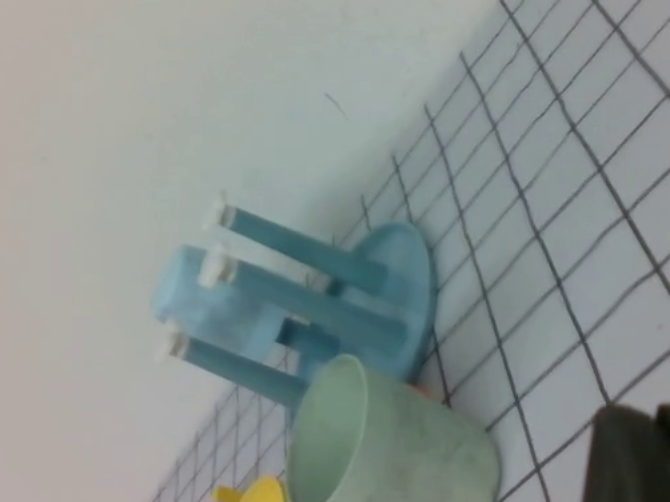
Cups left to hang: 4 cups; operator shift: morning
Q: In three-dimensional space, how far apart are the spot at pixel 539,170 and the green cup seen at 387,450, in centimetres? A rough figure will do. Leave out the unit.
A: 19
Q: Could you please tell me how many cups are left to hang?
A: 4 cups
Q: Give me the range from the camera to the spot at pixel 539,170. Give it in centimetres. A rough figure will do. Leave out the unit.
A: 44
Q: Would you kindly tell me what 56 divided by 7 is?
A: 8
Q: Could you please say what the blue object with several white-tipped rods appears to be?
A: A rack with pegs
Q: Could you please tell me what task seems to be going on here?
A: Cups seem to be being placed on or taken off a rack with pegs.
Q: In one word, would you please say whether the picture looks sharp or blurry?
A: Blurry
